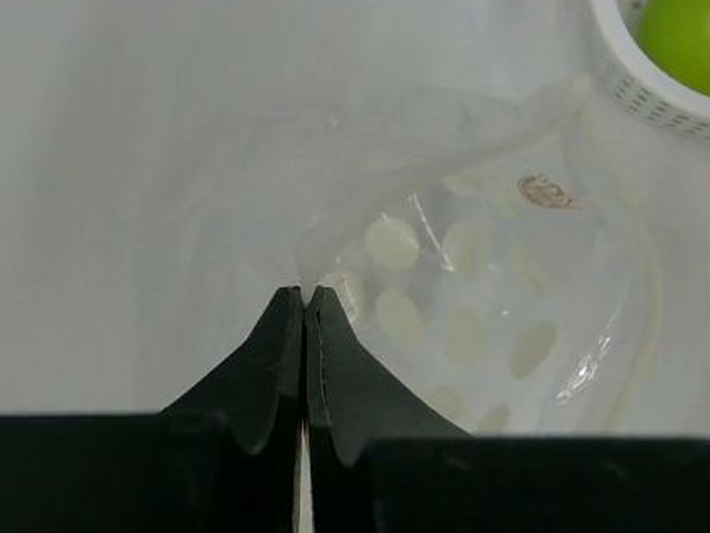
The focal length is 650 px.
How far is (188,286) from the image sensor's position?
0.39 metres

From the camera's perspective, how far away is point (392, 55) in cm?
40.1

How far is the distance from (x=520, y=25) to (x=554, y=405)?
0.748 ft

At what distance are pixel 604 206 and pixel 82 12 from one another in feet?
1.17

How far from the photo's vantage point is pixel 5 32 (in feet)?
1.36

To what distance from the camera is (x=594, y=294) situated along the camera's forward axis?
1.252 feet

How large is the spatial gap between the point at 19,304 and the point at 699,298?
0.41 metres

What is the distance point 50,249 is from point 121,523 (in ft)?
1.35

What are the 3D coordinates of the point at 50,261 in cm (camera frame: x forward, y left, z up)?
(39.8, 19.4, 0.3)

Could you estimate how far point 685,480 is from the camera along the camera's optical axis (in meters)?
0.04

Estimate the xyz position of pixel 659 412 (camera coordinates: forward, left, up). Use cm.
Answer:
(37.8, -16.8, -8.0)

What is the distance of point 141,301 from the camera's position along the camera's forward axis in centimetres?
39.4

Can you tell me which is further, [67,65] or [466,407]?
[67,65]

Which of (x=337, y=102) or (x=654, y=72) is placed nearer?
(x=654, y=72)

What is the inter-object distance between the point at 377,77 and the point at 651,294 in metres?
0.20

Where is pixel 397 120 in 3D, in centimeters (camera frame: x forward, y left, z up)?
(39.7, -2.6, 9.0)

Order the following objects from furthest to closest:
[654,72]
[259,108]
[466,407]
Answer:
[259,108] → [466,407] → [654,72]

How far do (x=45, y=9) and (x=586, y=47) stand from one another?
1.163ft

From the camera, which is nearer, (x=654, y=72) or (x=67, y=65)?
(x=654, y=72)

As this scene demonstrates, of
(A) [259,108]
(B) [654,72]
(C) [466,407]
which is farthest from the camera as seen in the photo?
(A) [259,108]

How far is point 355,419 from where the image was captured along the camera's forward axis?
0.08 meters

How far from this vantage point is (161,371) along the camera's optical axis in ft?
1.28

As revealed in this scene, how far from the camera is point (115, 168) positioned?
1.318 feet
